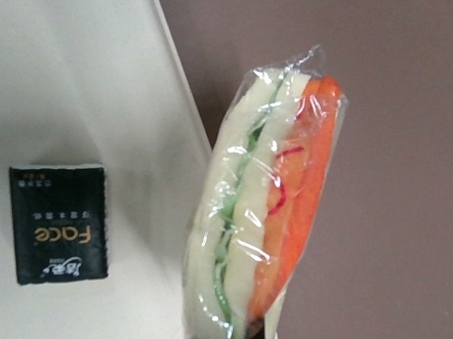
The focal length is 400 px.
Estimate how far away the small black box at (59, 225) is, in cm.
25.7
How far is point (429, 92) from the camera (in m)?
0.337
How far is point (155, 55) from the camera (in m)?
0.274
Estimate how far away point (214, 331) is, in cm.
13.4
